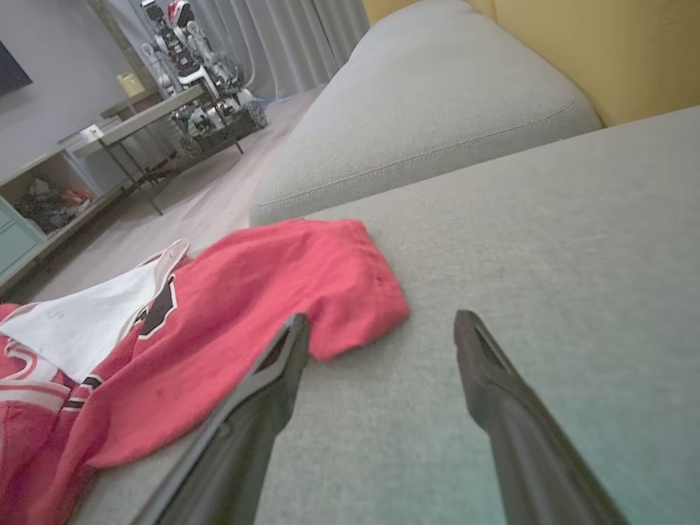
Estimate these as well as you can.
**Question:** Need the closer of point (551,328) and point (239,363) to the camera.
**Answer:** Point (551,328)

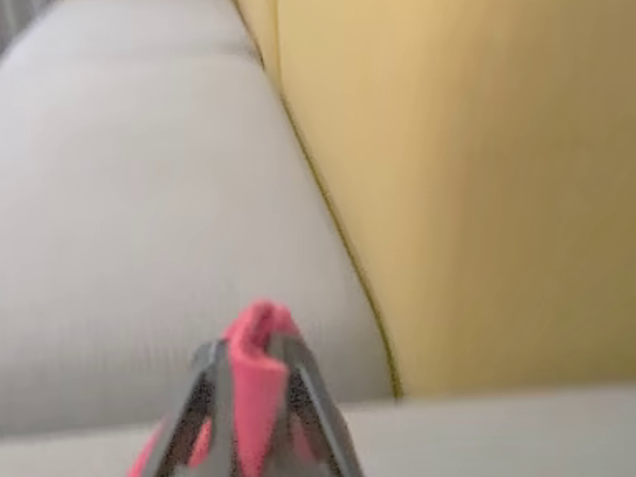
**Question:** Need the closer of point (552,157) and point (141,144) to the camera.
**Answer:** Point (552,157)

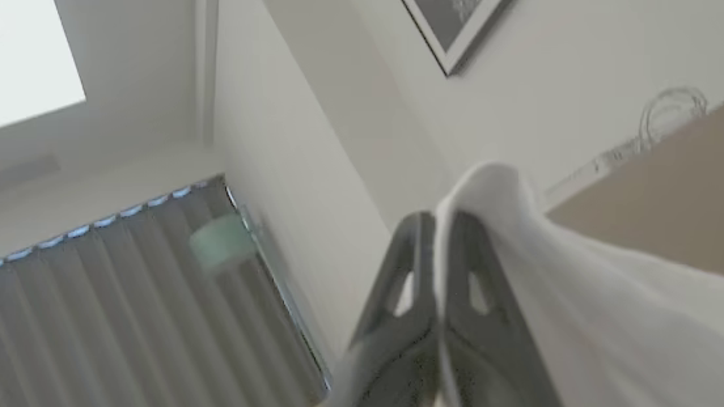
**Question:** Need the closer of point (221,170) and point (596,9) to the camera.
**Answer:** Point (596,9)

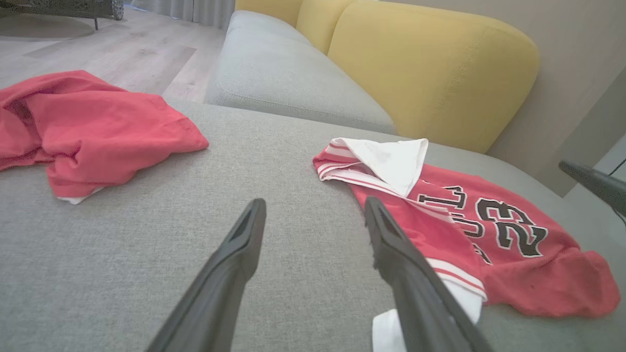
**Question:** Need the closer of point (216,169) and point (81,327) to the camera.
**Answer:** Point (81,327)

